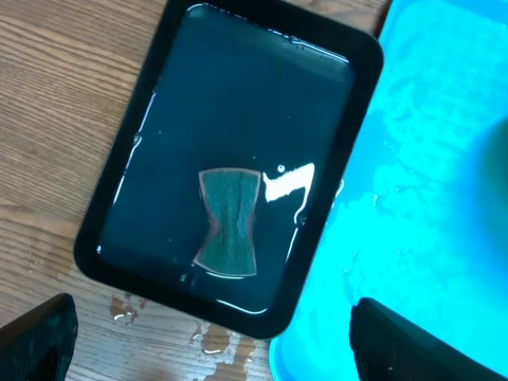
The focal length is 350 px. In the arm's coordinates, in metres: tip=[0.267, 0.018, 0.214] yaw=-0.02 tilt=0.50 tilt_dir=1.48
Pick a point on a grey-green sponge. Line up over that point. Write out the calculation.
Grey-green sponge: at (230, 221)
Spot straight below the gripper: (203, 238)
Gap right in the picture ≈ 0.022 m
Gap up in the picture ≈ 0.015 m
Picture right, in the arm's axes = (cos(yaw), sin(yaw)) = (cos(-0.02), sin(-0.02)) = (1.000, -0.020)
Picture up, in the arm's axes = (-sin(yaw), cos(yaw)) = (0.020, 1.000)
Move = gap right × picture right + gap up × picture up = 0.022 × (1.000, -0.020) + 0.015 × (0.020, 1.000) = (0.022, 0.015) m
New position = tip + move = (0.267, 0.018) + (0.022, 0.015) = (0.289, 0.033) m
Length of the move = √(0.022² + 0.015²) = 0.027 m
Lined up before the move (within 0.02 m)? 0.027 ≥ 0.02, so no
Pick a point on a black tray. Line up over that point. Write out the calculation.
Black tray: at (119, 201)
Spot straight below the gripper: (203, 238)
Gap right in the picture ≈ -0.078 m
Gap up in the picture ≈ 0.031 m
Picture right, in the arm's axes = (cos(yaw), sin(yaw)) = (cos(-0.02), sin(-0.02)) = (1.000, -0.020)
Picture up, in the arm's axes = (-sin(yaw), cos(yaw)) = (0.020, 1.000)
Move = gap right × picture right + gap up × picture up = -0.078 × (1.000, -0.020) + 0.031 × (0.020, 1.000) = (-0.077, 0.033) m
New position = tip + move = (0.267, 0.018) + (-0.077, 0.033) = (0.190, 0.051) m
Length of the move = √((-0.077)² + 0.033²) = 0.084 m
Lined up before the move (within 0.02 m)? 0.084 ≥ 0.02, so no
